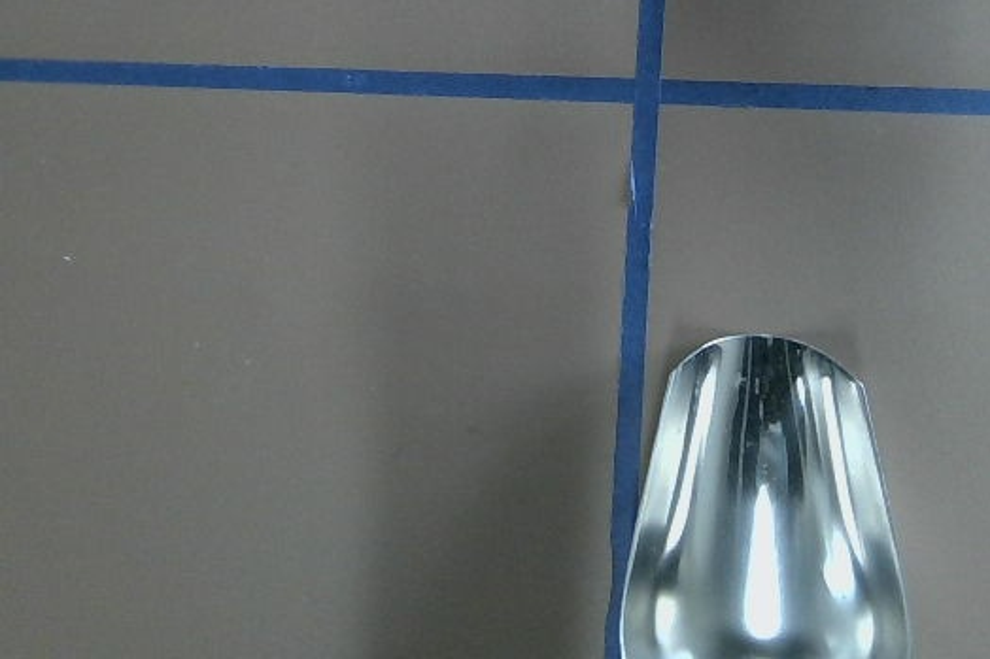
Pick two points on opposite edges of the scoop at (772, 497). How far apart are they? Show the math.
Real size ≈ 8.8 cm
Endpoints: (643, 497), (887, 497)
Apparent size = 887 - 643 = 244 px
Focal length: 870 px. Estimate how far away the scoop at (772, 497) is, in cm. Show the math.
Depth = focal length * real size / apparent size = 870 * 8.8 / 244 = 31.4 cm
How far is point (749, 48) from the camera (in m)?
0.347
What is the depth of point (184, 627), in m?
0.359
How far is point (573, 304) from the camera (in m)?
0.349
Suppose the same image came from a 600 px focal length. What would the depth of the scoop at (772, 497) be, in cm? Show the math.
Depth = focal length * real size / apparent size = 600 * 8.8 / 244 = 21.6 cm
